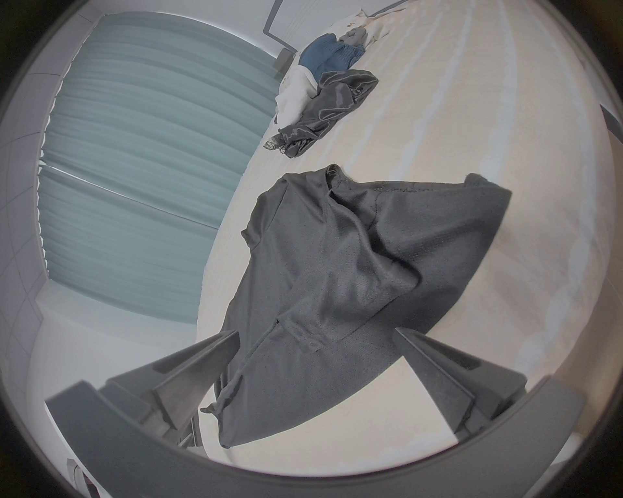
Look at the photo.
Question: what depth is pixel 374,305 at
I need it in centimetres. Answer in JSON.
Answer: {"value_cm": 11.6}

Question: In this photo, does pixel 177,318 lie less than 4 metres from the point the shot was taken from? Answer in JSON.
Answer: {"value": true}

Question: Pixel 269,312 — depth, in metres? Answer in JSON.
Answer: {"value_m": 0.231}

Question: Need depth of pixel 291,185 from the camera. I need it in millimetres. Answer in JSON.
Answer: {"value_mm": 271}

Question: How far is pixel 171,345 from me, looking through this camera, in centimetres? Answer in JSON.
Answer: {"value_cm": 165.0}

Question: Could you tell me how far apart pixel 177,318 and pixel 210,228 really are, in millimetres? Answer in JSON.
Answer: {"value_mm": 1561}

